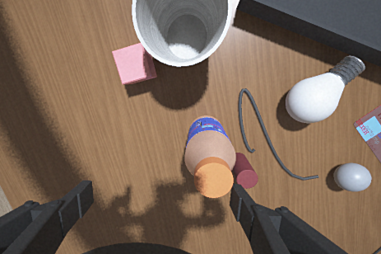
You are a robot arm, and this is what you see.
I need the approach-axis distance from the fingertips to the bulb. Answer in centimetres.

About 8.5 centimeters

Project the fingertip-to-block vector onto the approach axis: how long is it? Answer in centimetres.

About 11.6 centimeters

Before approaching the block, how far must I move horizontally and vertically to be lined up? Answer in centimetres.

Left by 3.9 centimeters, up by 10.8 centimeters

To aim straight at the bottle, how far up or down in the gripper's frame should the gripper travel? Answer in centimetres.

Up by 3.1 centimeters

